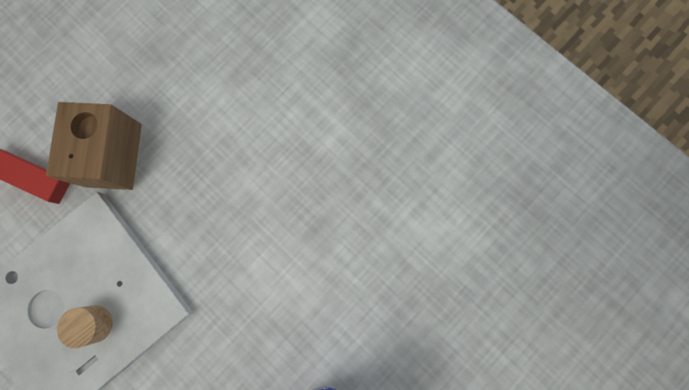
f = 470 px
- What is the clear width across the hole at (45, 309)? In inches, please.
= 1.3
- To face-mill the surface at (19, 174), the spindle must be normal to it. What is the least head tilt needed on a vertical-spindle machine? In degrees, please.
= 0
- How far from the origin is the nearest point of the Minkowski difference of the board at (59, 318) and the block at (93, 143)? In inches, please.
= 0.2
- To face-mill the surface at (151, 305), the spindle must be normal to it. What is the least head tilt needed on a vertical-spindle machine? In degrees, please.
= 0
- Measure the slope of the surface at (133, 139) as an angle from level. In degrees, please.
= 90
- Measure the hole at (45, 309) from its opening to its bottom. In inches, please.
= 0.2
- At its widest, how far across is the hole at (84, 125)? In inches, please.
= 0.9
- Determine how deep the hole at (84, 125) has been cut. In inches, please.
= 0.4
